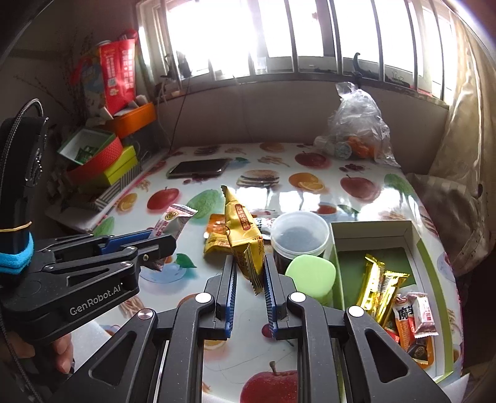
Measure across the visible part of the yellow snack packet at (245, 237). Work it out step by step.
Actual size: about 1.9 cm
Endpoints: (229, 243), (260, 233)
Size in pixels = sqrt((260 - 229)^2 + (243 - 233)^2) = 33 px
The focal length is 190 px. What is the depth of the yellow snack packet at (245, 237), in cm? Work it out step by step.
Distance from the camera = focal length * actual size / size in pixels = 190 * 1.9 / 33 = 10.9 cm
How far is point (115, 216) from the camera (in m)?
0.393
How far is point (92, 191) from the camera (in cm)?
51.0
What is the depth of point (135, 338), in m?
0.053
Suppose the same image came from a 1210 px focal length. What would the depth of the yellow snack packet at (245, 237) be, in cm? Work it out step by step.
Distance from the camera = focal length * actual size / size in pixels = 1210 * 1.9 / 33 = 69.7 cm
